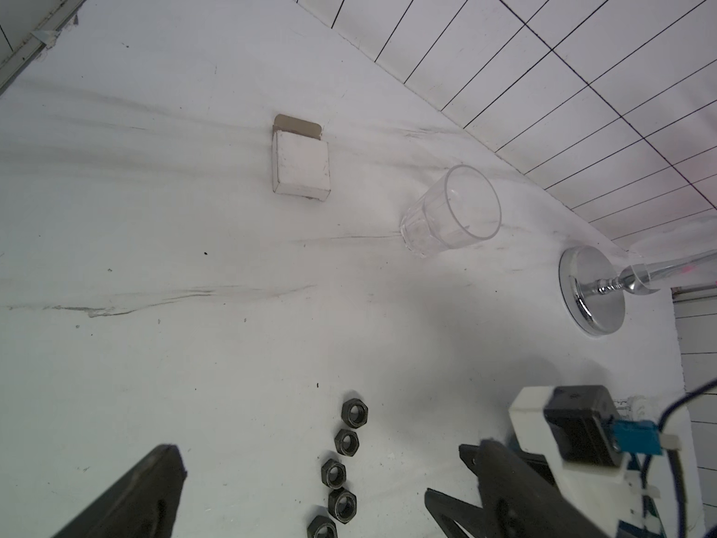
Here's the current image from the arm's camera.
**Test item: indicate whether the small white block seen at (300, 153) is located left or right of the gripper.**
The side of the gripper that the small white block seen at (300, 153) is on is the left.

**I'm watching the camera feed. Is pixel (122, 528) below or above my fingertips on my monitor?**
Pixel (122, 528) appears below the fingertips in the image.

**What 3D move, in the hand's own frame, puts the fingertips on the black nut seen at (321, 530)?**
In gripper coordinates, the offset from the fingertips to the black nut seen at (321, 530) is 0.4 cm right, 22.8 cm down and 9.2 cm forward.

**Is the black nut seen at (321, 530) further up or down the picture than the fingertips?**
The black nut seen at (321, 530) is further down in the picture.

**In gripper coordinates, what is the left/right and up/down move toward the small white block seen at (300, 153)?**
The sideways and vertical offset from the gripper's axis to the small white block seen at (300, 153) is 1.7 cm left and 4.8 cm up.

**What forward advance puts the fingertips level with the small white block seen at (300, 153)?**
The forward offset of the small white block seen at (300, 153) from the gripper's fingertips along the gripper's axis is 30.2 cm.

